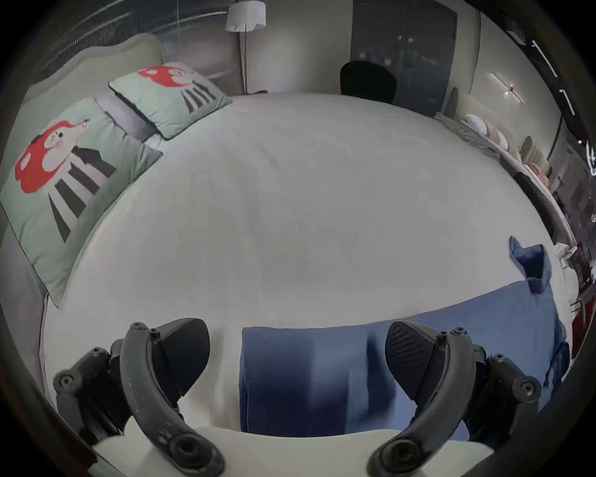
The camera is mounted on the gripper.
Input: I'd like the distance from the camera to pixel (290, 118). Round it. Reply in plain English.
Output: It's roughly 41 centimetres from the lens.
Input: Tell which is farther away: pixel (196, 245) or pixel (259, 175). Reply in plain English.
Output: Pixel (259, 175), by depth.
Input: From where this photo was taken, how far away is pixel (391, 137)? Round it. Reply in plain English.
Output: The depth is 36 centimetres.
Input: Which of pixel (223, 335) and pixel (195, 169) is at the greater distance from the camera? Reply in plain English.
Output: pixel (195, 169)
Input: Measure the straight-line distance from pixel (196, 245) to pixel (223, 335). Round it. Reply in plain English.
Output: Around 10 centimetres.
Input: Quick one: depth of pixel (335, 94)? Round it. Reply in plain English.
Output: I'd say 71 centimetres.
